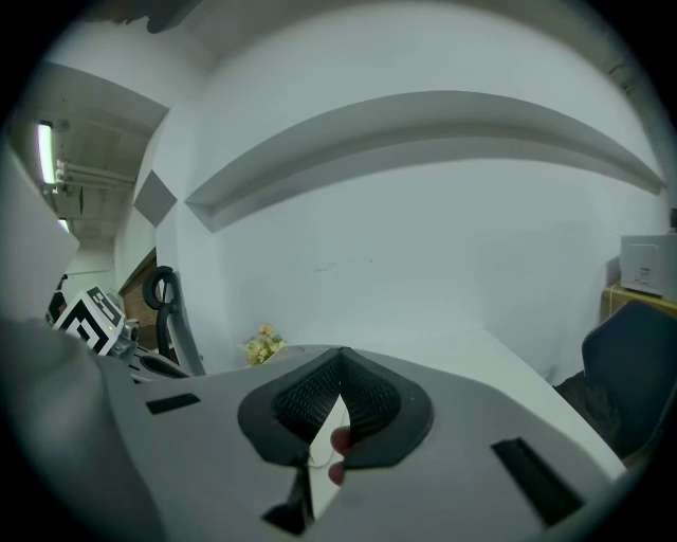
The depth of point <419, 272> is 18.2 inches.
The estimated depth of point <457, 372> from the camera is 11.1 inches.
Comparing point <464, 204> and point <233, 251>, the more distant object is point <233, 251>.
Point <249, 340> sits 19.9 inches from the camera.
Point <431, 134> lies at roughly 15.8 inches from the camera.
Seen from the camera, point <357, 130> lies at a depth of 16.7 inches.
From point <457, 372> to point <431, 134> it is 27.7 inches.
